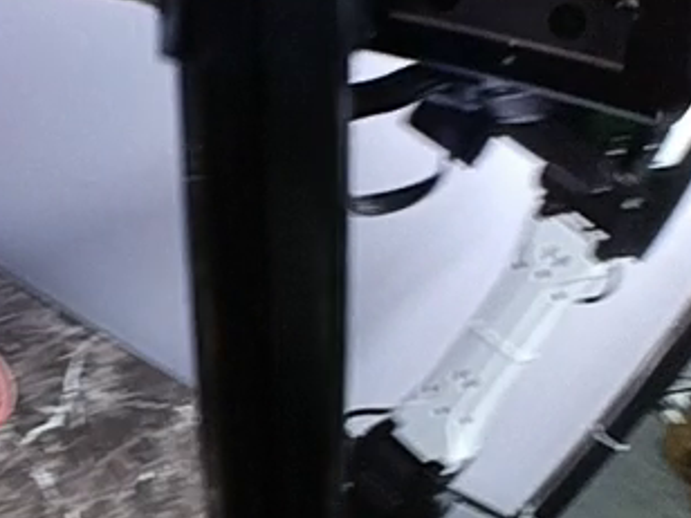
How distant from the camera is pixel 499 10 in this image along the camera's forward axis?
4.41 inches

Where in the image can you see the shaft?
(259, 276)

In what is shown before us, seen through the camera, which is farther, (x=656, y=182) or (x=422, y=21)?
(x=656, y=182)

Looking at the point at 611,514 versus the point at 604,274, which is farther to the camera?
the point at 611,514

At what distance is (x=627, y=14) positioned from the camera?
10.5cm

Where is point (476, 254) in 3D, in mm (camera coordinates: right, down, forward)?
(130, -4, 756)

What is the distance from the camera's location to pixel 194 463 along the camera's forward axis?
629 millimetres

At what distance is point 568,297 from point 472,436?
121mm

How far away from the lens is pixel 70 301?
77.8 centimetres

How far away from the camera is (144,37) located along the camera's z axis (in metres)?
0.700

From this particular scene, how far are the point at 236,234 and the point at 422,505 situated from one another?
0.534 metres

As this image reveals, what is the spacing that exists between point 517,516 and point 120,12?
0.700 m

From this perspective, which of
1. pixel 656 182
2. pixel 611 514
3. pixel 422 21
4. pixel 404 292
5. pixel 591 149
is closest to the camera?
pixel 422 21

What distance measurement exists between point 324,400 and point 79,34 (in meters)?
0.735

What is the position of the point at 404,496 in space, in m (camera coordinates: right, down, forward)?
(0.045, 0.171, 0.539)

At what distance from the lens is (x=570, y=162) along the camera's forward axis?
258 millimetres

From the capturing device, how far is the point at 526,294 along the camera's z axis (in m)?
0.504

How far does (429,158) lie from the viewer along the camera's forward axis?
2.372 ft
